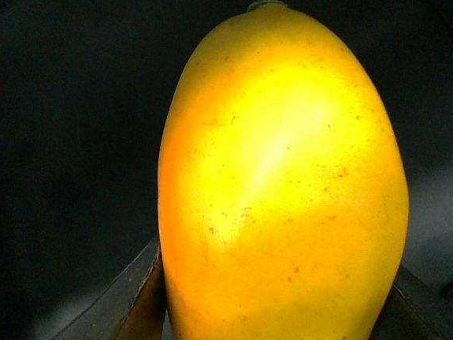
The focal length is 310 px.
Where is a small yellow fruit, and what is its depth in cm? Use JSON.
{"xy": [284, 202], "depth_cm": 6.0}
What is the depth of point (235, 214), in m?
0.061
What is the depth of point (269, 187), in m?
0.060
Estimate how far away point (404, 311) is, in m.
0.069
